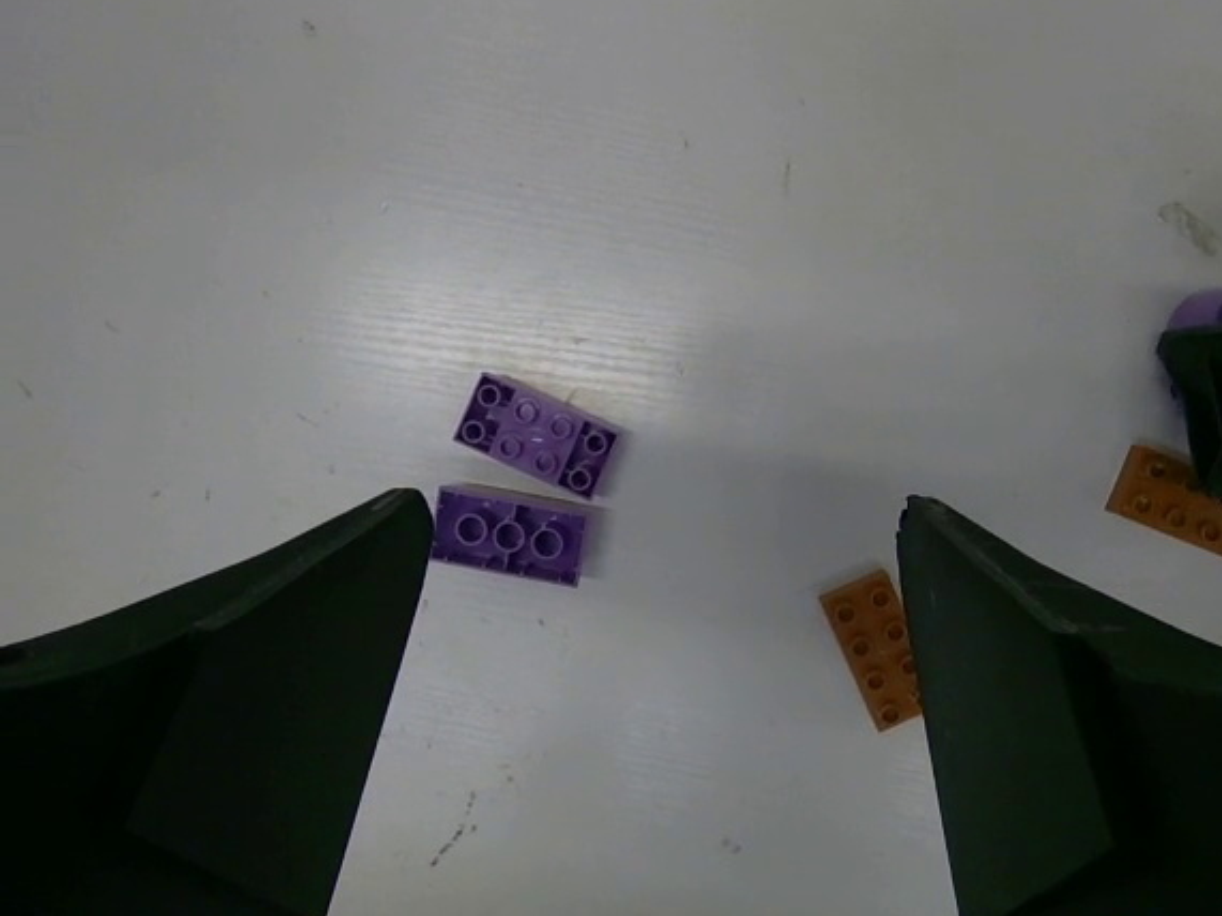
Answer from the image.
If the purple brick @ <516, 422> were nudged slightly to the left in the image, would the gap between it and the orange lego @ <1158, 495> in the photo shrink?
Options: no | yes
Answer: no
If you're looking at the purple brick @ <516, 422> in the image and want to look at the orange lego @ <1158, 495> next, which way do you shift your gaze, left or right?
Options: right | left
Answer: right
